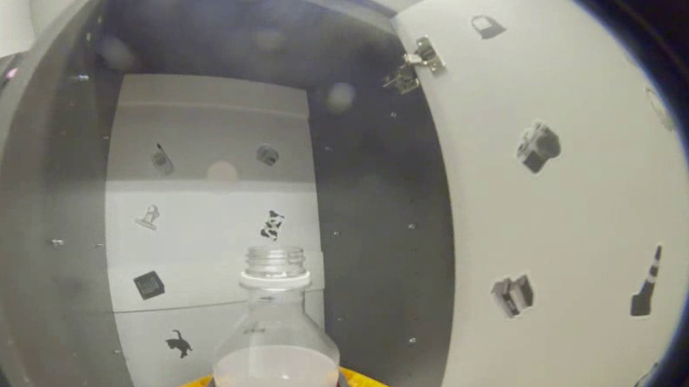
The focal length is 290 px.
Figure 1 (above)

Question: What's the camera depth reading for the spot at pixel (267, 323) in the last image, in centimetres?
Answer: around 9.7 centimetres

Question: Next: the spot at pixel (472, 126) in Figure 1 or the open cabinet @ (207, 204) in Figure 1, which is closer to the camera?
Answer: the spot at pixel (472, 126) in Figure 1

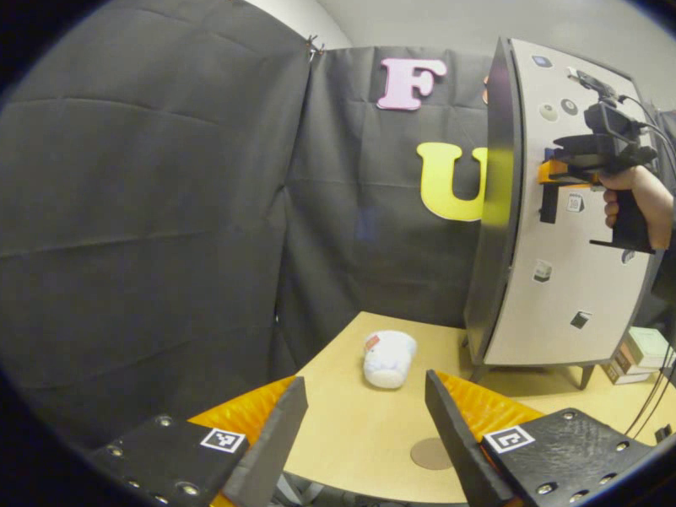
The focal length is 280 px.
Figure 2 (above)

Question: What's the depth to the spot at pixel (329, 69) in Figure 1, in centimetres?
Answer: around 45.9 centimetres

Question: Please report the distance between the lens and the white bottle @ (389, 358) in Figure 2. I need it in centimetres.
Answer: around 57.4 centimetres

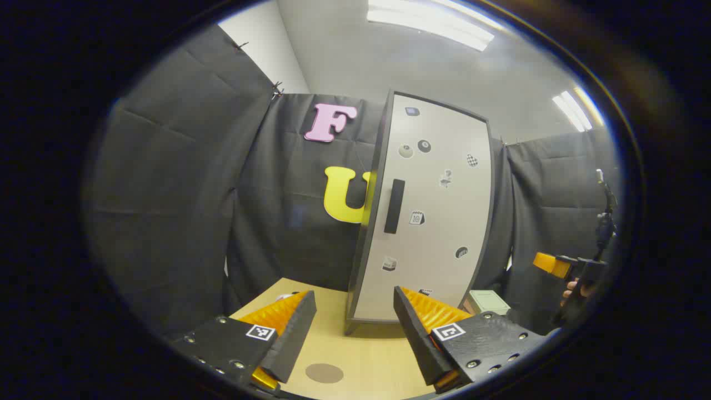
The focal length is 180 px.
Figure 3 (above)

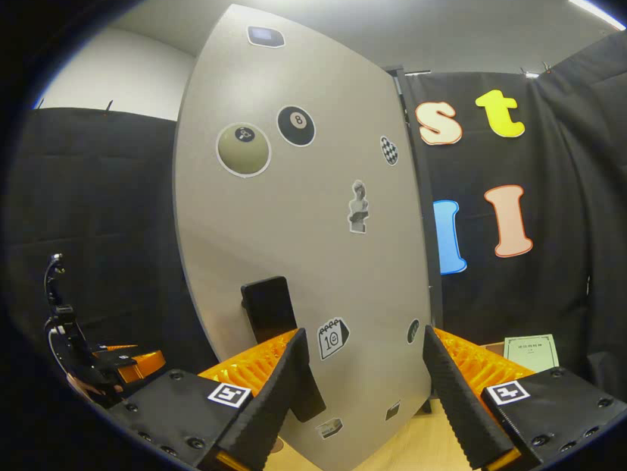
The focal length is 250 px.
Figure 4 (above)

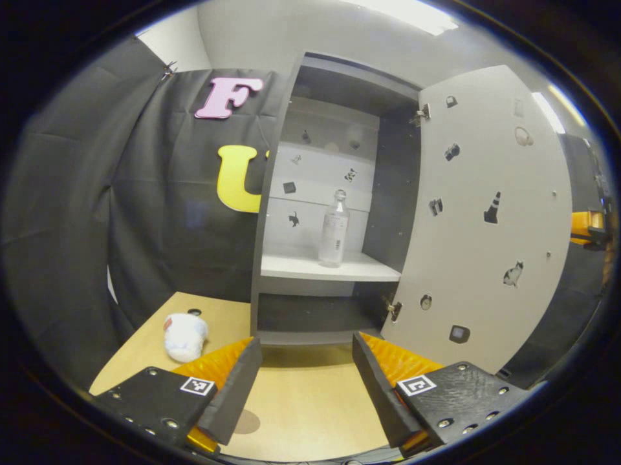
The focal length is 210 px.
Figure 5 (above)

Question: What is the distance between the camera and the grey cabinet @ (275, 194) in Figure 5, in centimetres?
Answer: around 65.9 centimetres

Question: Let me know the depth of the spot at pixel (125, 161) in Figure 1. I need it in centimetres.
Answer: around 32.6 centimetres

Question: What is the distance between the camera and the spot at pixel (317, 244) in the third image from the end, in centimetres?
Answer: around 90.0 centimetres

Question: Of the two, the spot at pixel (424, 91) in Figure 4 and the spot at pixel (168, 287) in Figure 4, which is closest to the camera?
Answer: the spot at pixel (424, 91) in Figure 4

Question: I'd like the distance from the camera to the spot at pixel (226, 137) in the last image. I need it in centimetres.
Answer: around 75.4 centimetres

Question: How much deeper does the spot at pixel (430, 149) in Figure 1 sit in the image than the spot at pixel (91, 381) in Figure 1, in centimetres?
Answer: around 21.4 centimetres

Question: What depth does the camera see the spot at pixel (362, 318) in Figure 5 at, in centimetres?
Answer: around 58.5 centimetres

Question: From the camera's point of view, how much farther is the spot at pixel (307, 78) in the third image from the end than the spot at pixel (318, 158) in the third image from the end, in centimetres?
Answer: around 110.7 centimetres

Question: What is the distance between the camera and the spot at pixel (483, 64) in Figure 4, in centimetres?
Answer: around 32.1 centimetres

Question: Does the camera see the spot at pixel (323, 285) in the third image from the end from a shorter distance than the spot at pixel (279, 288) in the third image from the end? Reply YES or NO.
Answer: NO

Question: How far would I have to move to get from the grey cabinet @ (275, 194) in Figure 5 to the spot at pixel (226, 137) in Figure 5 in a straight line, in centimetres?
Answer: around 42.1 centimetres

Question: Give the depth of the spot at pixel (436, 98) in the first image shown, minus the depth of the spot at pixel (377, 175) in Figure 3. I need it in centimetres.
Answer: -14.7 centimetres

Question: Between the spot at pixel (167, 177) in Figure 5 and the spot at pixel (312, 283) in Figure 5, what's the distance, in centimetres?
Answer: around 77.2 centimetres

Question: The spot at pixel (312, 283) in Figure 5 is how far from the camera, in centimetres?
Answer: around 71.6 centimetres

